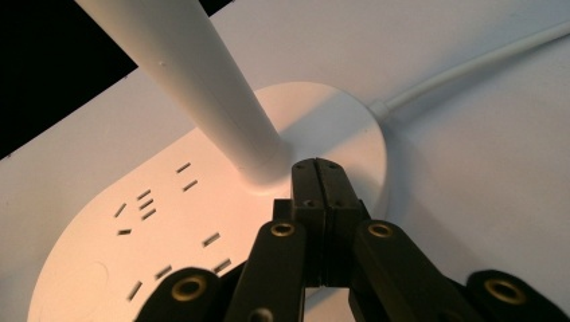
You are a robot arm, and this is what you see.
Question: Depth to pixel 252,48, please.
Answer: 9.5 inches

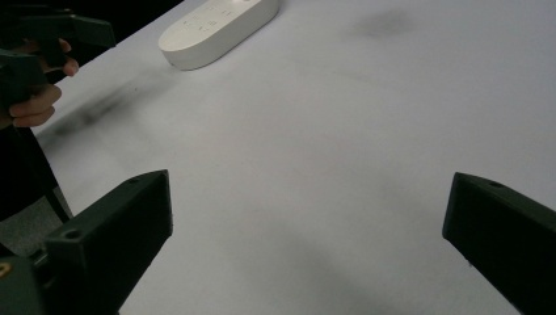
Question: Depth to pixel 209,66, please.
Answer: 14.1 inches

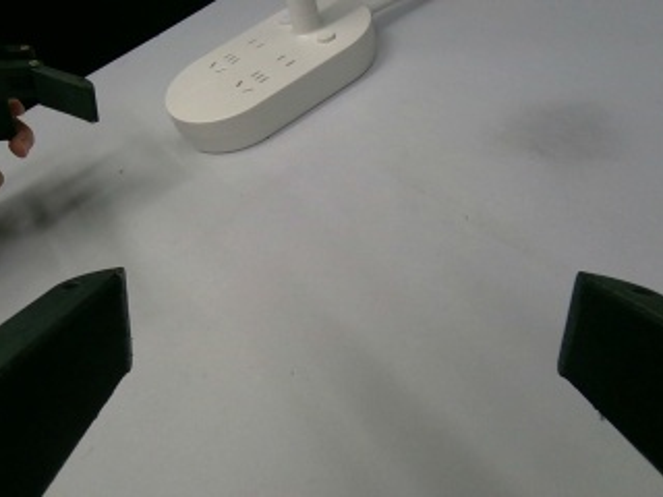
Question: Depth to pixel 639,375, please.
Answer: 3.1 inches

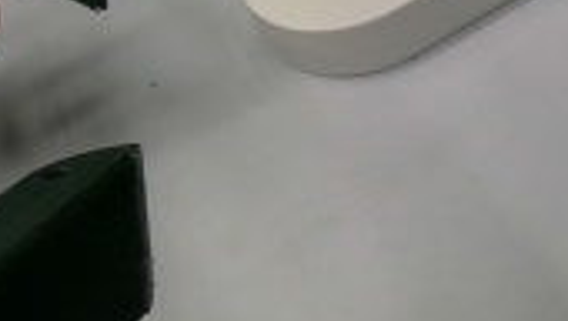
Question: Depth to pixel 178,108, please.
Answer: 13.2 inches

